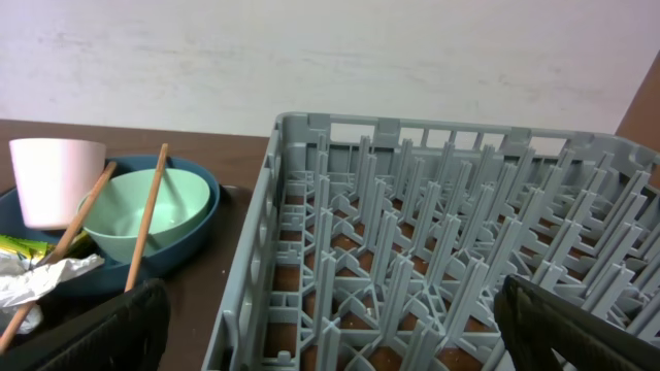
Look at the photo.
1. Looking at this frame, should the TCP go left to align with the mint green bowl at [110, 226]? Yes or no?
Yes
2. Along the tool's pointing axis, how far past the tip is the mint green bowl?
0.221 meters
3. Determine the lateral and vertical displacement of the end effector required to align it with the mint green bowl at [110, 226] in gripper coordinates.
0.225 meters to the left and 0.111 meters down
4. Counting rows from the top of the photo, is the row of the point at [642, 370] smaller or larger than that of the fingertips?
Larger
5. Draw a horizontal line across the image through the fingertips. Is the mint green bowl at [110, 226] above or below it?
Above
